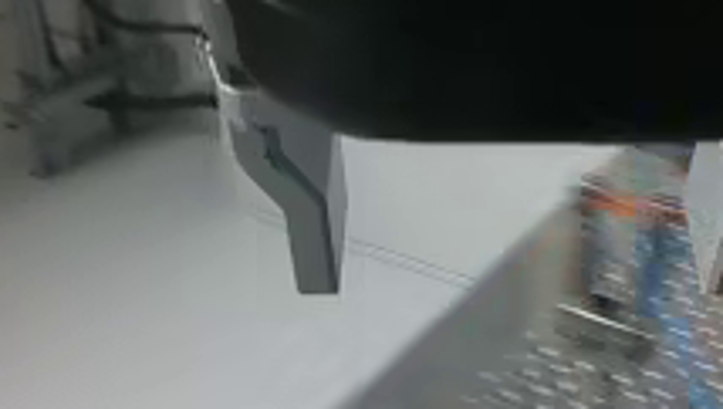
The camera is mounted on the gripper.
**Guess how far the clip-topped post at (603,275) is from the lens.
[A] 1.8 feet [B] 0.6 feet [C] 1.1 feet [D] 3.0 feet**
C

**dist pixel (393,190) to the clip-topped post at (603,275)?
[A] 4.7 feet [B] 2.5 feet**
A

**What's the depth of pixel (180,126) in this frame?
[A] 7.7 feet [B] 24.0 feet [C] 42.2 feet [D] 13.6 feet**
A

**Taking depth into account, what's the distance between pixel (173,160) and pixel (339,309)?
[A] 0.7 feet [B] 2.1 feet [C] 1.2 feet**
B

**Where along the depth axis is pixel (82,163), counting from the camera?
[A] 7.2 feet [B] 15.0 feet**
A

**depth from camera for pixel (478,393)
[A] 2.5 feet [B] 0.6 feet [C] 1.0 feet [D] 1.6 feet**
D

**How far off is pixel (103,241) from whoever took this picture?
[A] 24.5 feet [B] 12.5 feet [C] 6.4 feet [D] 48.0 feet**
C

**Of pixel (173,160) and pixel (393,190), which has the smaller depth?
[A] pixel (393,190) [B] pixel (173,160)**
A

